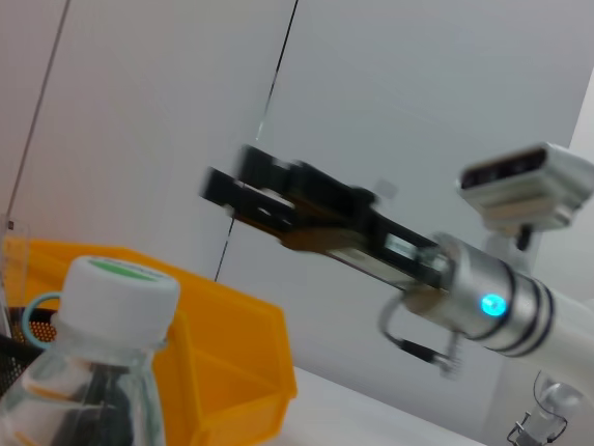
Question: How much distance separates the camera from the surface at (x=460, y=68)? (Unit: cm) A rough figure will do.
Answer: The surface at (x=460, y=68) sits about 81 cm away.

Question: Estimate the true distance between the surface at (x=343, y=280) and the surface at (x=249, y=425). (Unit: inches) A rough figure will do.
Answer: I get 16 in.

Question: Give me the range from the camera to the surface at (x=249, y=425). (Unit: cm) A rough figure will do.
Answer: The surface at (x=249, y=425) sits about 45 cm away.

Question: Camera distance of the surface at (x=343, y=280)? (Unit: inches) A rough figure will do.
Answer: 33 in from the camera.

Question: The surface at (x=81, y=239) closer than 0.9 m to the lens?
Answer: yes

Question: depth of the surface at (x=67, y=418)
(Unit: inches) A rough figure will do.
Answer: Maybe 7 in.

